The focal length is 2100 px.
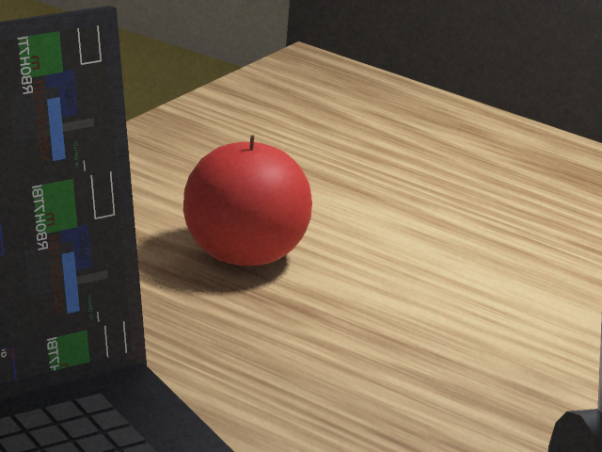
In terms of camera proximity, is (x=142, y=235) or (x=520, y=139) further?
(x=520, y=139)

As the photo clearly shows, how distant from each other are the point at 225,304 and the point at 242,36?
2423 mm

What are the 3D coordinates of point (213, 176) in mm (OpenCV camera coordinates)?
(-56, -32, 1341)

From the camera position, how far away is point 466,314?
4.405 ft

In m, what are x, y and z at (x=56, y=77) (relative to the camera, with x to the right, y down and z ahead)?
(-0.136, -0.083, 1.172)

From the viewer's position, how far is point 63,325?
1202 millimetres

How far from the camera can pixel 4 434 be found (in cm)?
115.5

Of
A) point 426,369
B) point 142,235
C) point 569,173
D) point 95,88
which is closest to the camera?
point 95,88

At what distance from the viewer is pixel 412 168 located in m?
1.533

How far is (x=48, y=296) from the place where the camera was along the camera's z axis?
1194 millimetres

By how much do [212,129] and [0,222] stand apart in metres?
0.416

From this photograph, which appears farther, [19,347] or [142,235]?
[142,235]

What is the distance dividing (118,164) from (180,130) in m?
0.359

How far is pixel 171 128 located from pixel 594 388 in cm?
43.4

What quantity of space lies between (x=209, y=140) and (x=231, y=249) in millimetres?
219

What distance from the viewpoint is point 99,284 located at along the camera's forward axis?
3.969 ft

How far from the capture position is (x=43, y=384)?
1.203 metres

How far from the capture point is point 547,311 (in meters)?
1.355

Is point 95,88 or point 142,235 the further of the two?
point 142,235

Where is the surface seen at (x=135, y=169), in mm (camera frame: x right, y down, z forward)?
(-118, -41, 1496)

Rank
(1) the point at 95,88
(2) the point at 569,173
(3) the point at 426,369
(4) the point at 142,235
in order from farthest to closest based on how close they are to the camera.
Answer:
(2) the point at 569,173, (4) the point at 142,235, (3) the point at 426,369, (1) the point at 95,88

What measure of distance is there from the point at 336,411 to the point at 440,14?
506 millimetres

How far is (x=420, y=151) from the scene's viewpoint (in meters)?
1.561
